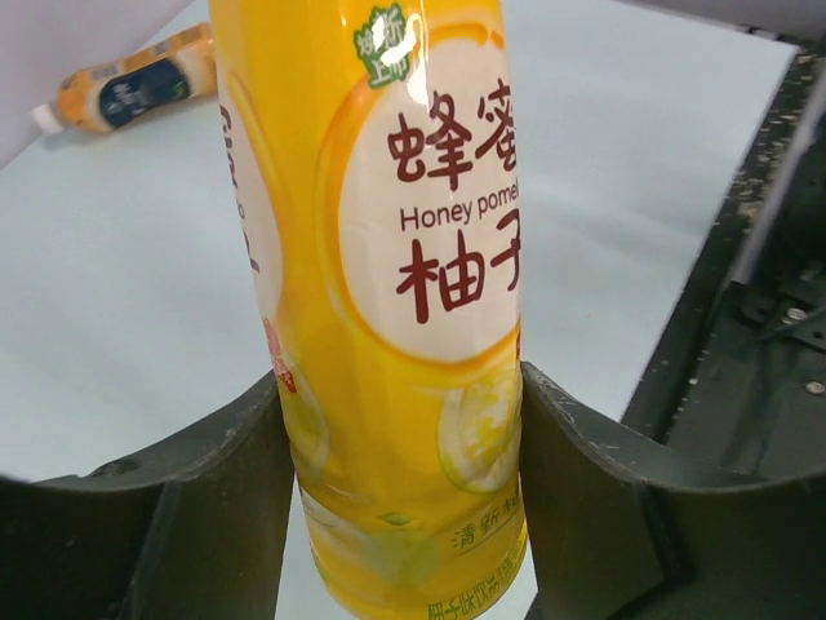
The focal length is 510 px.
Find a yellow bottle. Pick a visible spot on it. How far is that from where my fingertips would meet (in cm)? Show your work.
Where the fingertips would meet: at (411, 374), depth ≈ 14.9 cm
Yellow bottle: at (368, 115), depth ≈ 7.6 cm
Ahead = object depth - fingertip depth = 7.6 - 14.9 = -7.3 cm
Right of the fingertips ≈ -0.6 cm
Down from the fingertips ≈ -4.8 cm
Straight-line distance = √(ahead² + right² + down²) = √((-7.3)² + (-0.6)² + (-4.8)²) = 8.8 cm
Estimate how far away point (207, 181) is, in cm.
53.0
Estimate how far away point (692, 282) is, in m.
0.424
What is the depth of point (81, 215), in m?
0.530
